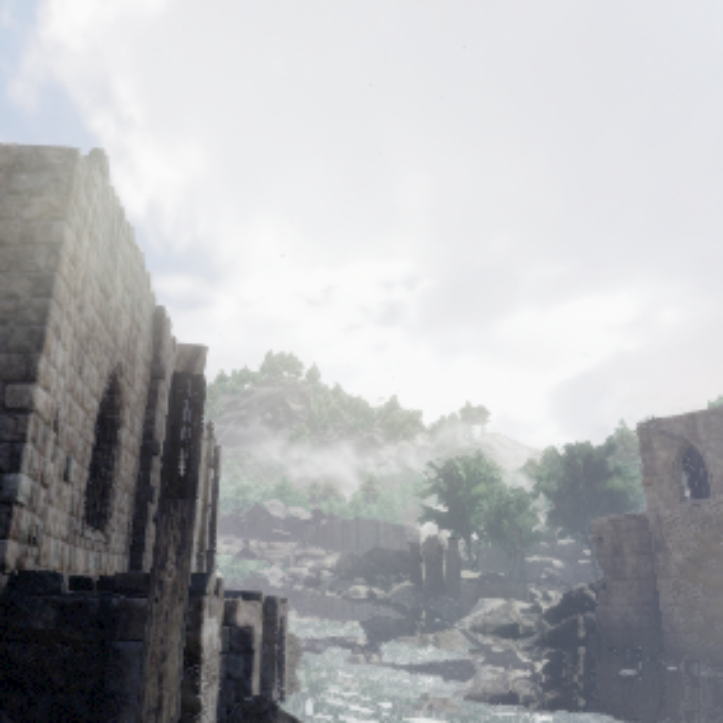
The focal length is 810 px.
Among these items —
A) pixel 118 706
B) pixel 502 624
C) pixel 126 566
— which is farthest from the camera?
pixel 502 624

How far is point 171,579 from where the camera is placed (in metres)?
6.10

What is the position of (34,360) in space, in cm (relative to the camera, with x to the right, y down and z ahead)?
(-402, -9, 997)

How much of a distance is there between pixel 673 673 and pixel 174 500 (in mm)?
39087

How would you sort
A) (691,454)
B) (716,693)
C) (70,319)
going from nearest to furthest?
(70,319) < (716,693) < (691,454)

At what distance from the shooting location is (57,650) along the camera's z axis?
949 centimetres

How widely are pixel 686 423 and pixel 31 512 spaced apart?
38.7 metres

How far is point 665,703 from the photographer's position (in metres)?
36.4

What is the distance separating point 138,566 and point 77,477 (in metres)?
5.50

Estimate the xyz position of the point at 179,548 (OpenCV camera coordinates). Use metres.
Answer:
(-1.34, 1.31, 6.16)

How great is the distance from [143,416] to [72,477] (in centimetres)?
621

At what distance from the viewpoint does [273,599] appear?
2783cm

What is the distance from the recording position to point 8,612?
9.58 m

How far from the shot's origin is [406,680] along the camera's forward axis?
42.1m

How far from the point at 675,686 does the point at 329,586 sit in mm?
46873

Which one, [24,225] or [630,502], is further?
[630,502]

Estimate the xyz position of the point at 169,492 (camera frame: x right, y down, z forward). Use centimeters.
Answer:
(-144, 92, 620)

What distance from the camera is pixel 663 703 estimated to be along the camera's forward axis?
3639 cm

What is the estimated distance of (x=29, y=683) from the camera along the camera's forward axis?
9.38 meters

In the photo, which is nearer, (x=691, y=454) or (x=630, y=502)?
(x=691, y=454)

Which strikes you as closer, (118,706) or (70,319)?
(118,706)

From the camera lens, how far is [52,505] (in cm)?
1237

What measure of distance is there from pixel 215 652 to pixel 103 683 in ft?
5.45
